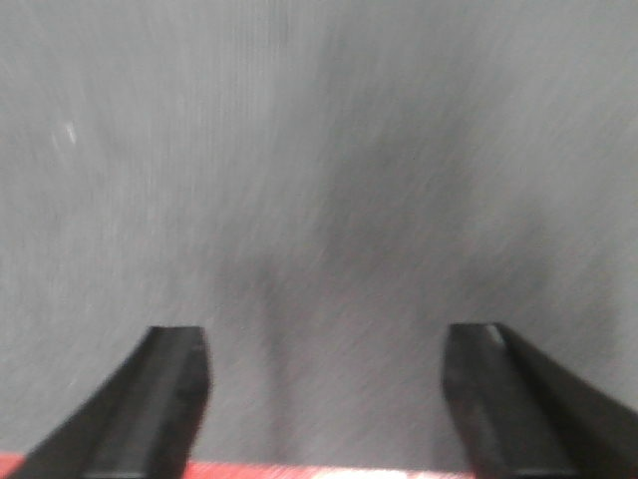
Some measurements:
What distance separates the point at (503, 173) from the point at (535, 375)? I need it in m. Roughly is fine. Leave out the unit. 0.11
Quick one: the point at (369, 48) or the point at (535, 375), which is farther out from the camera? point at (369, 48)
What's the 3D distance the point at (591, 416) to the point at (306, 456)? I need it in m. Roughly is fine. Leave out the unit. 0.13
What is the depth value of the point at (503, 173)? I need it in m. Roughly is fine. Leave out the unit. 0.18
